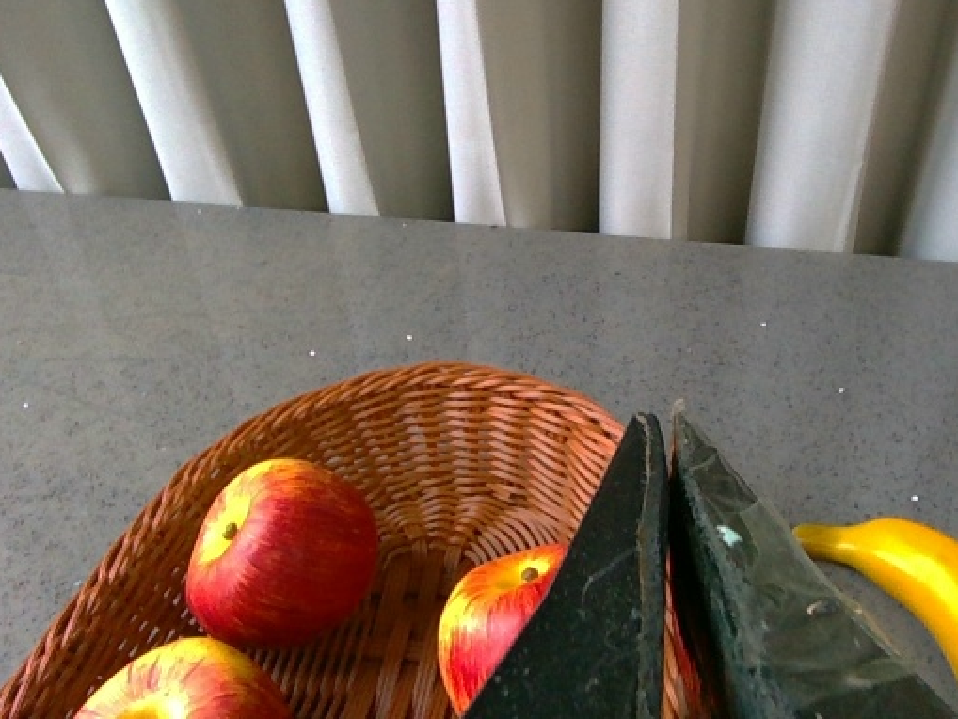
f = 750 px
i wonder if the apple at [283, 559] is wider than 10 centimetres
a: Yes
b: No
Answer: b
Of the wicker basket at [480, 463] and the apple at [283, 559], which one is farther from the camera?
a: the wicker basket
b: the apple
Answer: a
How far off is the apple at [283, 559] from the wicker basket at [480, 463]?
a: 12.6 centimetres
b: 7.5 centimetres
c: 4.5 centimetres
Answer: a
